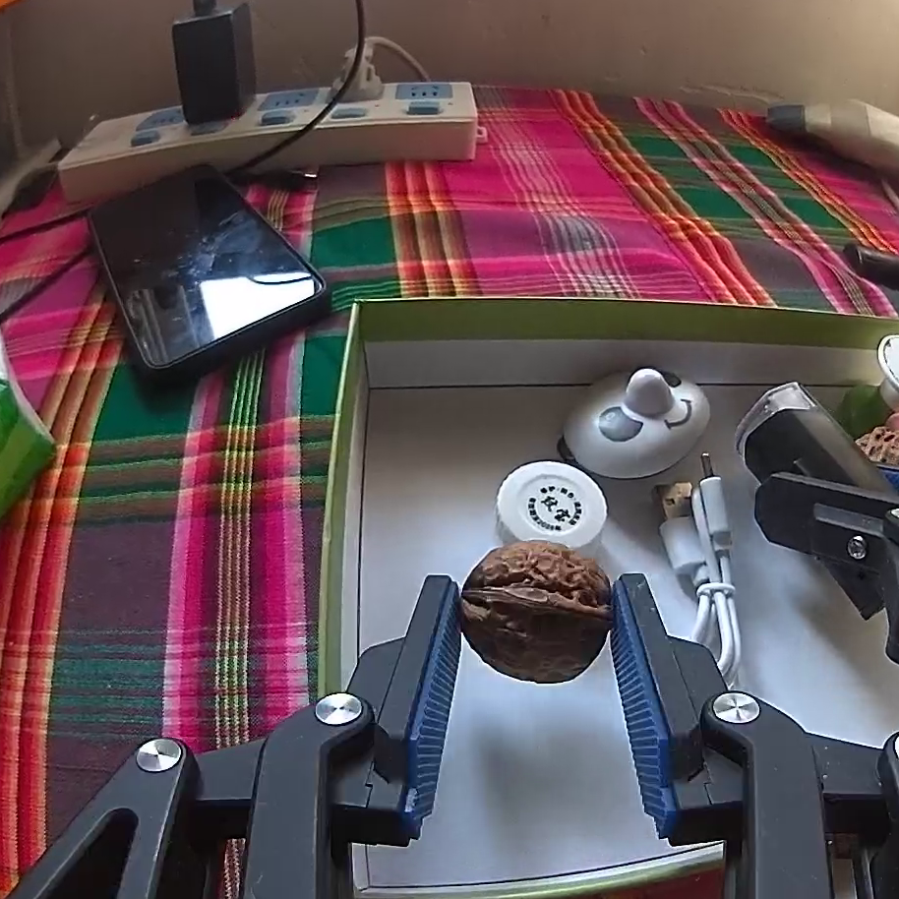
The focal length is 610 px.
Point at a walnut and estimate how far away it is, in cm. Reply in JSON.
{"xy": [536, 602], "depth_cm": 10.8}
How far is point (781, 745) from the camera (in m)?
0.069
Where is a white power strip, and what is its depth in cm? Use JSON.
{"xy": [422, 118], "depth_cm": 28.7}
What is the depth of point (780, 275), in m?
0.265
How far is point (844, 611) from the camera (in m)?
0.153
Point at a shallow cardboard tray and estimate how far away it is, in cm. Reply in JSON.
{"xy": [454, 393], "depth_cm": 18.8}
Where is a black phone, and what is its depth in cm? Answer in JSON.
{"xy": [203, 277], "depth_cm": 20.5}
